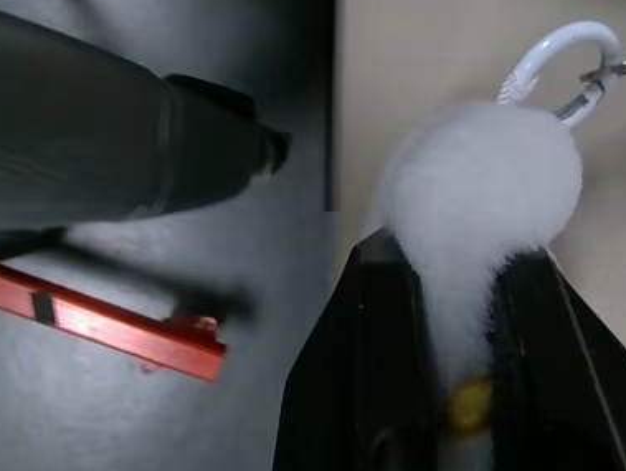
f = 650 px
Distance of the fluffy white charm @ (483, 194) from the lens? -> approx. 76 mm
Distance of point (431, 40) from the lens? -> approx. 134 mm
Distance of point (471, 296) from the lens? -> approx. 73 mm
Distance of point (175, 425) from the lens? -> approx. 870 mm
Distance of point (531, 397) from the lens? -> approx. 63 mm
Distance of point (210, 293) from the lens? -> approx. 841 mm
